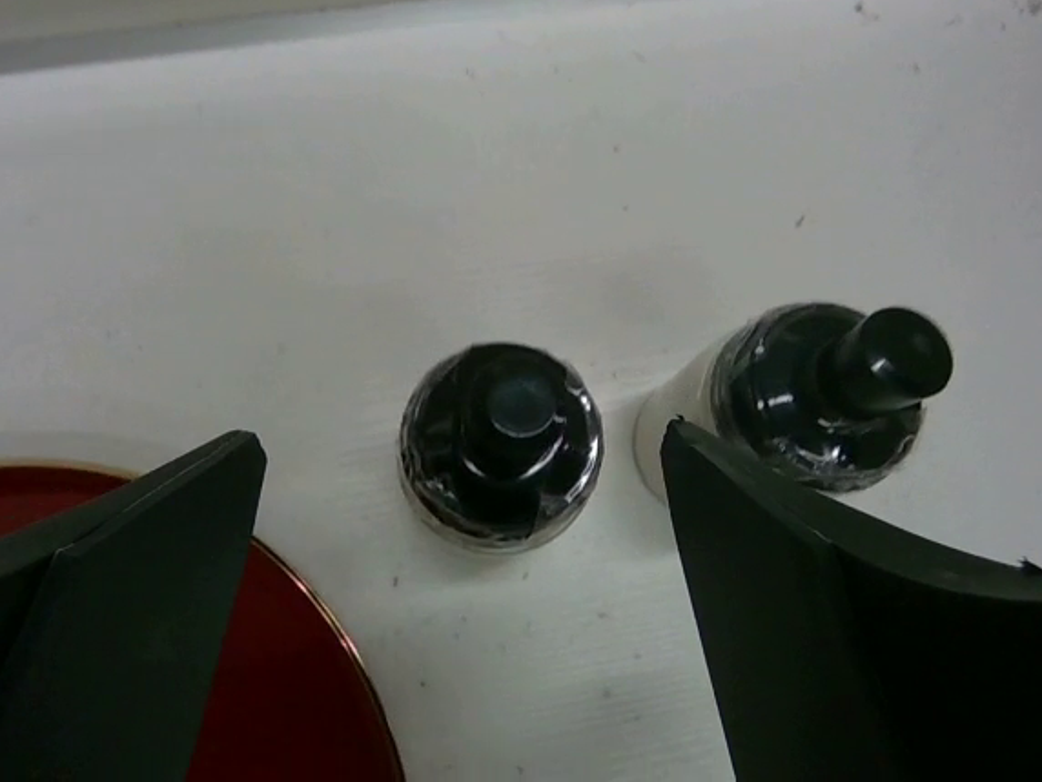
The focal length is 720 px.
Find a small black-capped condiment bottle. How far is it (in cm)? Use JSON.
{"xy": [503, 425], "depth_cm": 16.8}
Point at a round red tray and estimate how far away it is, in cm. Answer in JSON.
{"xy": [292, 713], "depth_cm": 26.9}
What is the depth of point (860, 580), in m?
0.071
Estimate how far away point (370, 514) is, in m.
0.298
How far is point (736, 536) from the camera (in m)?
0.106
